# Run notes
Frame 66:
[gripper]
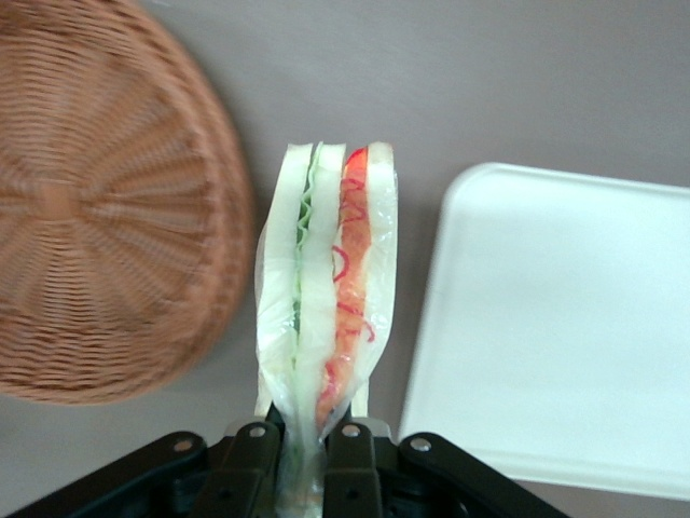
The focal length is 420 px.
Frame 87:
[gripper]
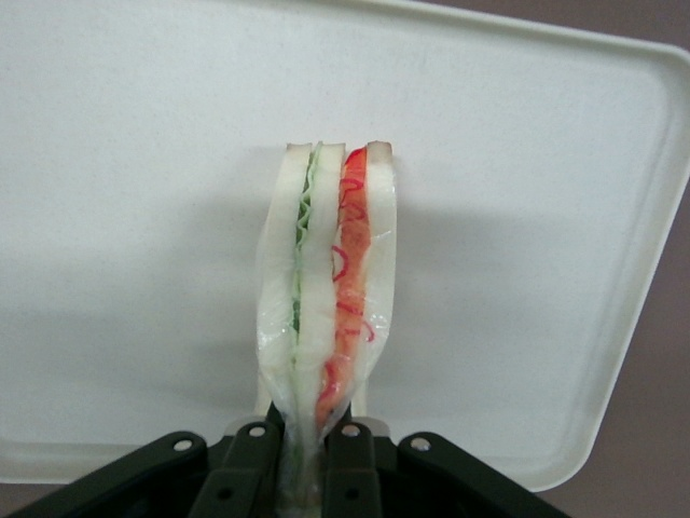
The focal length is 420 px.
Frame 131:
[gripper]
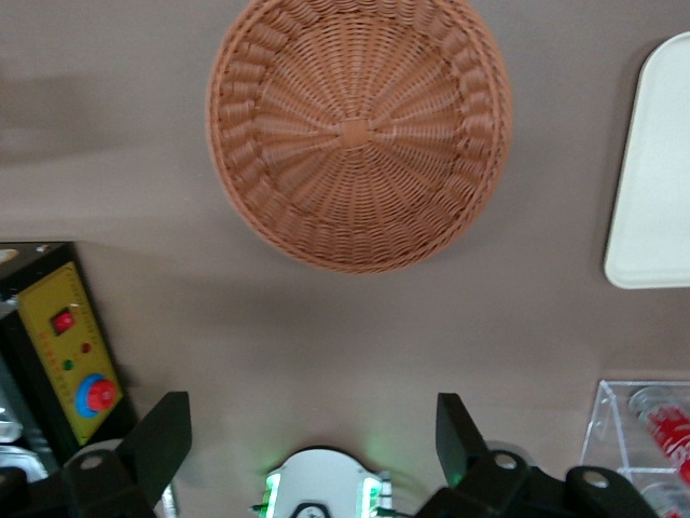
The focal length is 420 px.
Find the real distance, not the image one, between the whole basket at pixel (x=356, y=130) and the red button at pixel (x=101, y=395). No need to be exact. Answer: 489 mm
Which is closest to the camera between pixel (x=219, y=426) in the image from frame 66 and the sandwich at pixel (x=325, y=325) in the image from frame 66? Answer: the sandwich at pixel (x=325, y=325) in the image from frame 66
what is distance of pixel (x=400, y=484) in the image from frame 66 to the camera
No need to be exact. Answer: 106 mm
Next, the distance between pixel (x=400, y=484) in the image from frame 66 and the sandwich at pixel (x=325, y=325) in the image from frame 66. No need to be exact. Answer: 55 mm
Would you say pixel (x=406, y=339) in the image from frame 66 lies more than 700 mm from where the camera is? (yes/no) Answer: no
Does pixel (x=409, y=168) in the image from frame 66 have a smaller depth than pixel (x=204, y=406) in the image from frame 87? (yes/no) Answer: no
